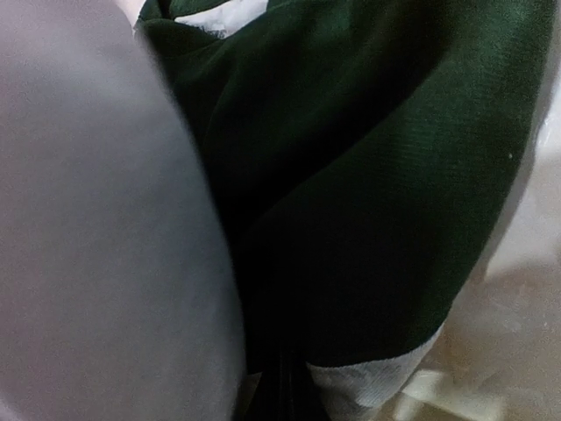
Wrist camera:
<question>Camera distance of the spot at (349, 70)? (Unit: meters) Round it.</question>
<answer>0.08m</answer>
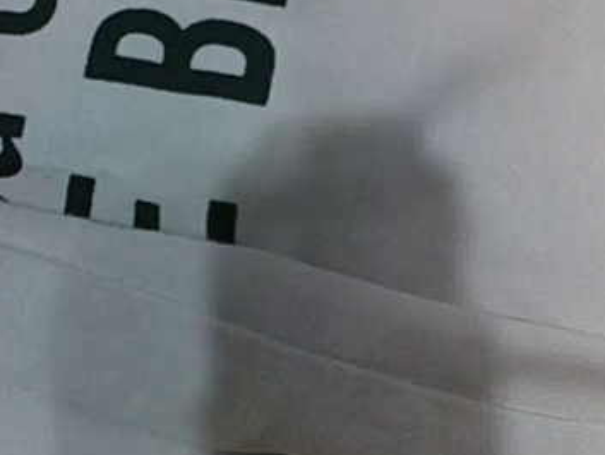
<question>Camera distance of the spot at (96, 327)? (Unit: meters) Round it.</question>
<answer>0.09m</answer>
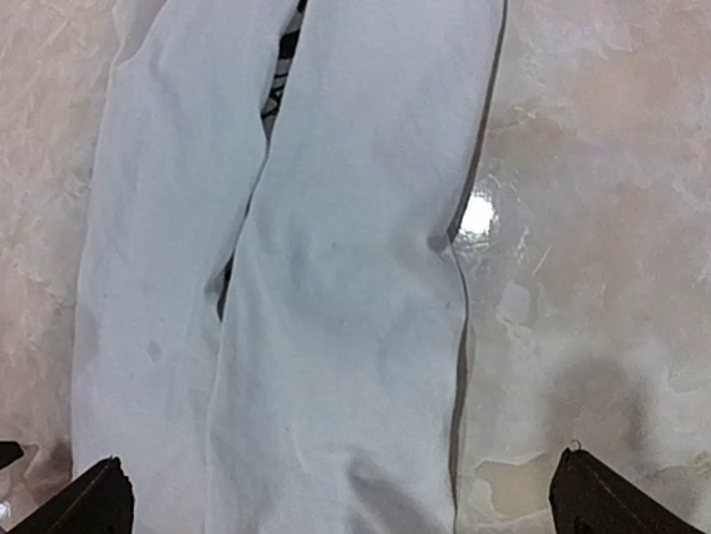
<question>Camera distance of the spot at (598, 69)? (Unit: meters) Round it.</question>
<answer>0.20m</answer>
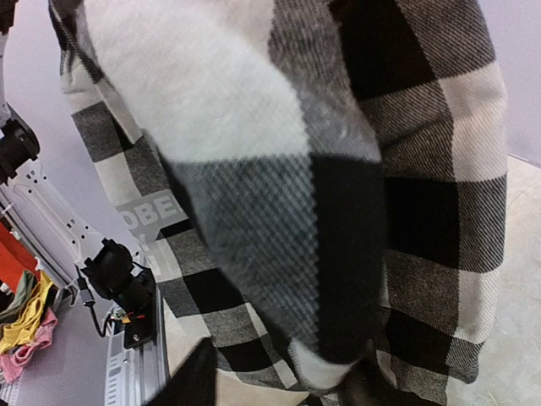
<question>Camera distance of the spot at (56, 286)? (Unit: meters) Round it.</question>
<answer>0.60m</answer>
